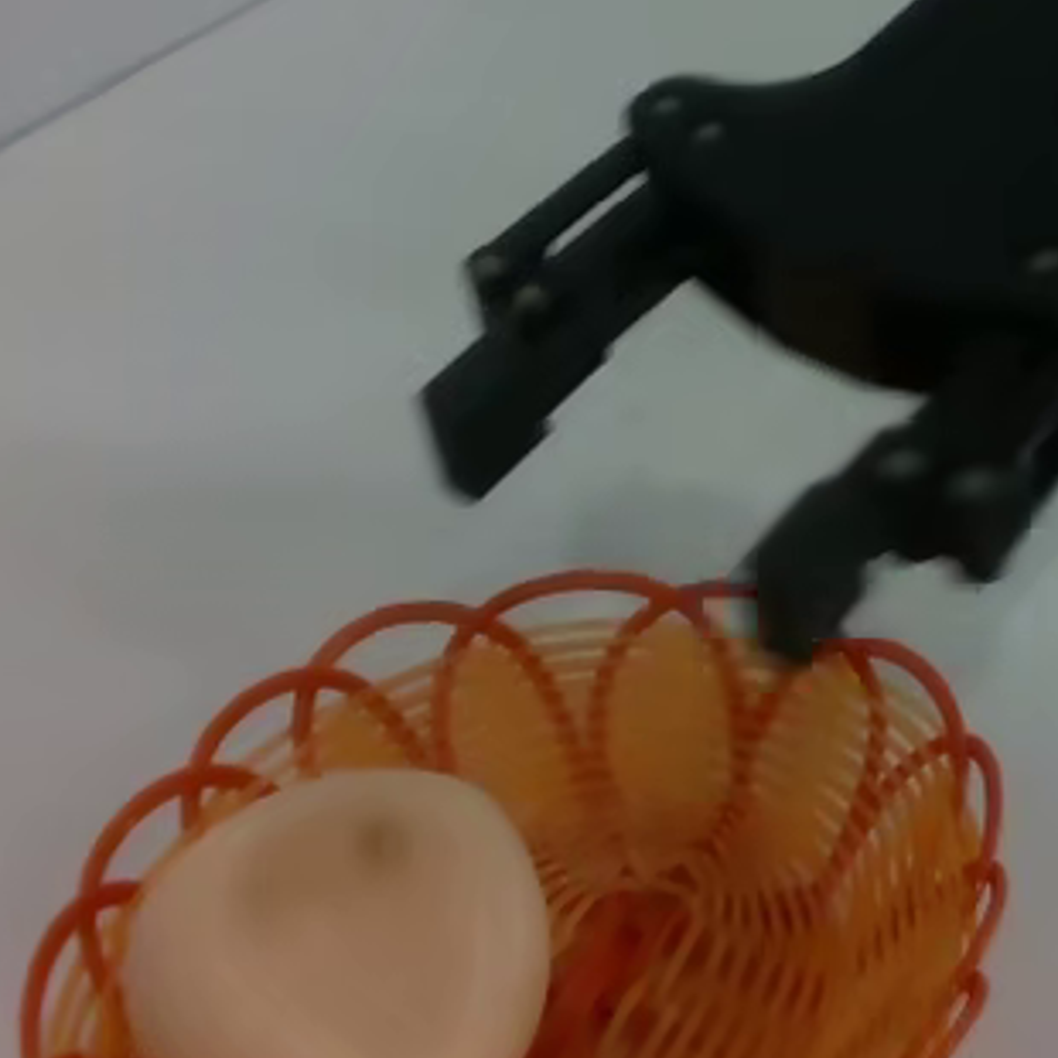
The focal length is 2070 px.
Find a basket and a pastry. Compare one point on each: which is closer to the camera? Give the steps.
Basket: pixel (691, 912), depth ≈ 36.5 cm
Pastry: pixel (332, 970), depth ≈ 30.4 cm
Comparison: 30.4 < 36.5
Answer: pastry
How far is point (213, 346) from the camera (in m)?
0.556
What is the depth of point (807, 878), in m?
0.372
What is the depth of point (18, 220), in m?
0.610
